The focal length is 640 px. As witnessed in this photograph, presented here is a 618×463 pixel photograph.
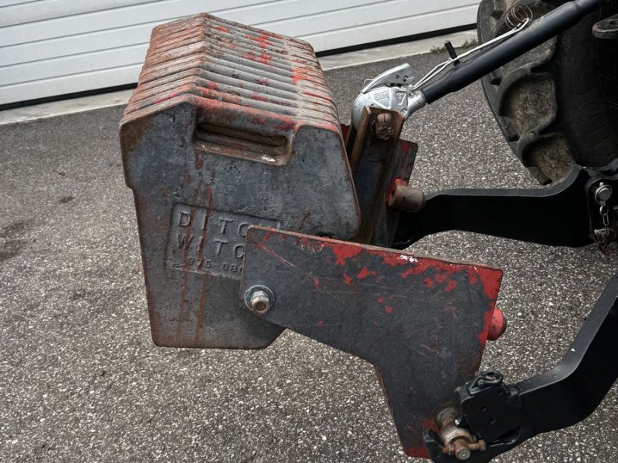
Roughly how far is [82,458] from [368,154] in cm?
140

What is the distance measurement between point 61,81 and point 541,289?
4.82m

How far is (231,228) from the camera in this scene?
135 cm

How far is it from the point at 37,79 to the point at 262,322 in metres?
5.19

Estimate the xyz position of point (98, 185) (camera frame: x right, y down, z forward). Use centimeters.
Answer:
(-135, -29, 409)

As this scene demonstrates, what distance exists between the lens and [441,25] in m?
5.94

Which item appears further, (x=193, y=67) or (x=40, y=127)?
(x=40, y=127)

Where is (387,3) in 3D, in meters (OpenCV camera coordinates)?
(0.71, -2.06, 5.77)

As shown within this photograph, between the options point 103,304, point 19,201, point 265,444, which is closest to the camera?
point 265,444

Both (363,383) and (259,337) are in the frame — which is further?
(363,383)

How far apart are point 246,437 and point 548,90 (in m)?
1.48

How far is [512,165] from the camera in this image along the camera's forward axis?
3537 millimetres

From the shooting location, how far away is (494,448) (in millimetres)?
1459

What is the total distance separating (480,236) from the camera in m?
2.97

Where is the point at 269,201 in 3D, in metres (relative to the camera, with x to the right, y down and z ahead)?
(-0.08, -0.06, 1.32)

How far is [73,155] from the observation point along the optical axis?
4637 millimetres

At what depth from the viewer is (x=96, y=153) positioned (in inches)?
182

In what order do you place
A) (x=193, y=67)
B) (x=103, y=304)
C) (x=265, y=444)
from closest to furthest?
1. (x=193, y=67)
2. (x=265, y=444)
3. (x=103, y=304)

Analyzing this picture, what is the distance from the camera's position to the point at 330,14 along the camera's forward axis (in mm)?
5773

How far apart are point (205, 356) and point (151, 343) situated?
0.89 ft

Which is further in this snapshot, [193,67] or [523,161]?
[523,161]

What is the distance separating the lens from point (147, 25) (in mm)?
5672

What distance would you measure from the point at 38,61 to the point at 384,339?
5344 mm
